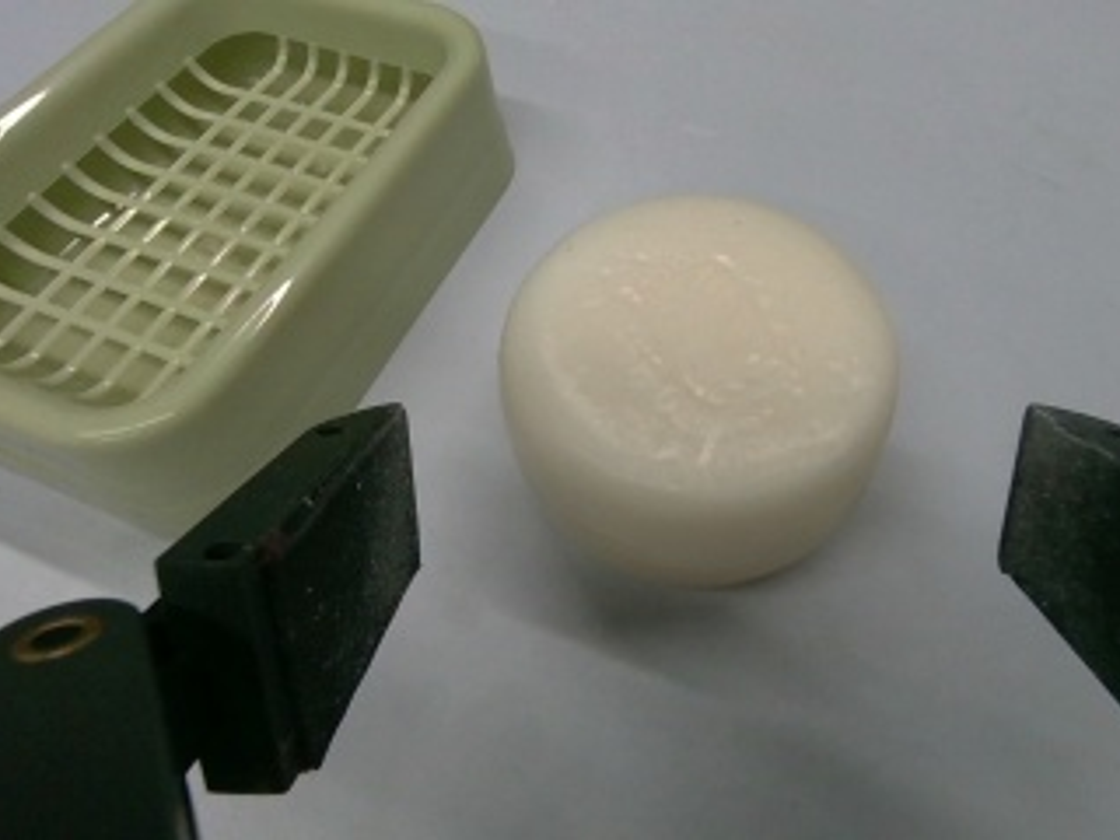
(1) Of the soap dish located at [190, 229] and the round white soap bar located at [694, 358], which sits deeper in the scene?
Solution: The soap dish
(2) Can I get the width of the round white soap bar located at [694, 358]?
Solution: 6.4 cm
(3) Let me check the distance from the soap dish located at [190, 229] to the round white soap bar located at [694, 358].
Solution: 11.5 cm
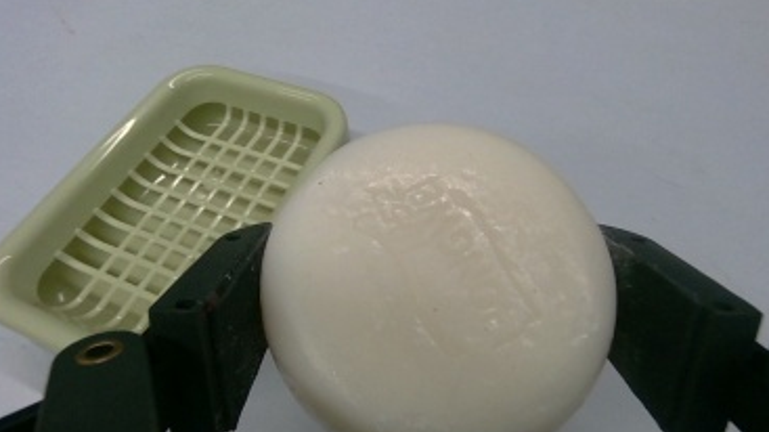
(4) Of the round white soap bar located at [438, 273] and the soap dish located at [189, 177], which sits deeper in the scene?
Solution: The soap dish
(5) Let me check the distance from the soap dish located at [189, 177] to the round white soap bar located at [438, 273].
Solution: 13.9 cm
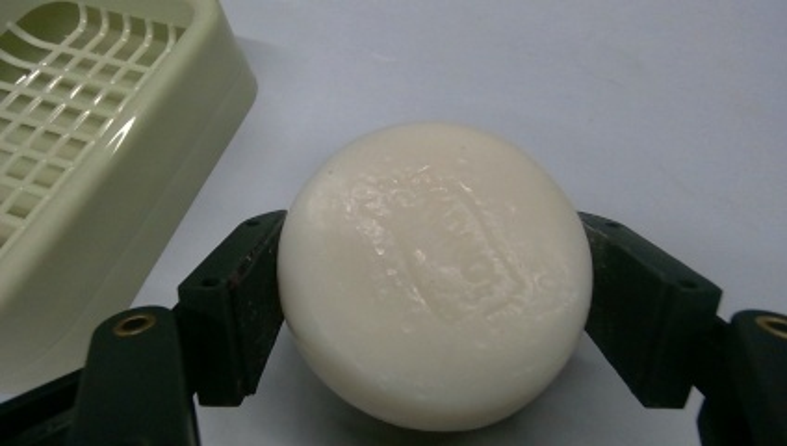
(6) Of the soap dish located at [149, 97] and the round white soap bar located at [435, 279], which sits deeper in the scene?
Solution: The soap dish
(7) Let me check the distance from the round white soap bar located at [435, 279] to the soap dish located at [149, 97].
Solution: 8.8 cm
